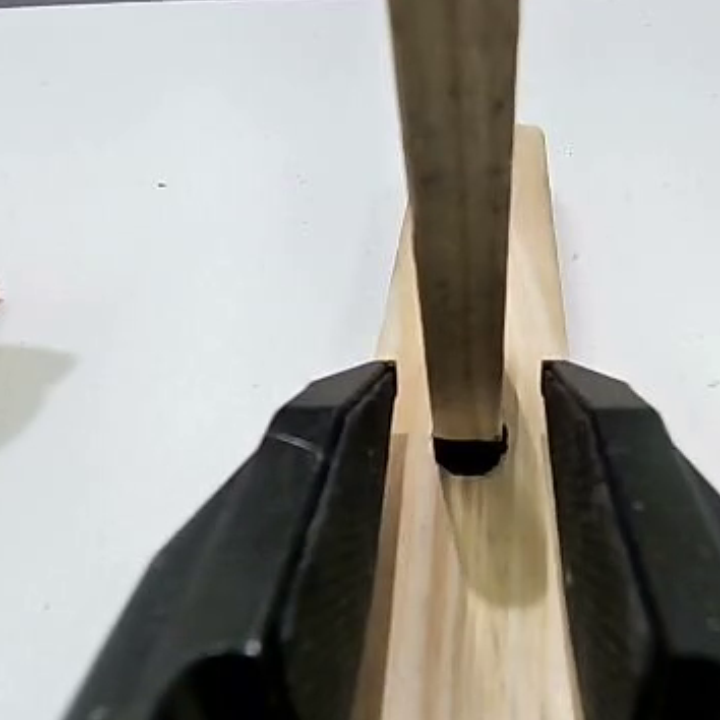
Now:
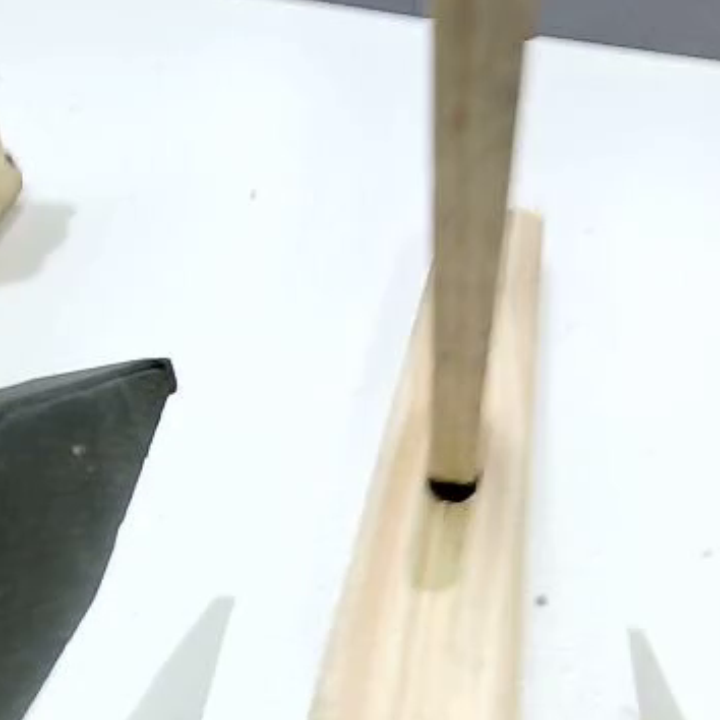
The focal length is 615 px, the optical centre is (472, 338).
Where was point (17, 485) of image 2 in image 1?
on the gripper
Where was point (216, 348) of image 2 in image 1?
[124, 342]
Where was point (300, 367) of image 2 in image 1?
[238, 343]
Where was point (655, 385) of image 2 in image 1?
[702, 284]
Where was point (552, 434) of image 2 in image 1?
[587, 362]
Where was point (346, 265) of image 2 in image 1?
[286, 223]
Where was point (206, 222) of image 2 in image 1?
[104, 208]
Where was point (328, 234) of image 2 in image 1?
[259, 196]
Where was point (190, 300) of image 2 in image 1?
[86, 293]
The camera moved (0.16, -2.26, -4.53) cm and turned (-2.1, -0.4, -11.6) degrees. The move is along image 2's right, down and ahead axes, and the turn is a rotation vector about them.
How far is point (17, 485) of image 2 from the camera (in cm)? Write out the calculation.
Match in image 1: it moves with the camera, so can't triangulate
Depth by eye ~ 6.6 cm
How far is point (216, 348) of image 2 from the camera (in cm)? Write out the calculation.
Match in image 1: (124, 342)
Lens distortion: small
Without the rotation = (124, 342) rotated by (2.1, 0.4, 11.6) degrees = (137, 250)
Parallax in y = 250 - 348 = -98 px
Pixels from centre = 250 - 338 = -88 px
Depth = (focal length * move down - pixels from centre * move ahead) / parallax = (615 * (-2.26) - (-88) * (-4.53)) / (-98) = (-1389.9 - 398.64) / (-98) = -1788.54 / (-98) = 18.3 cm
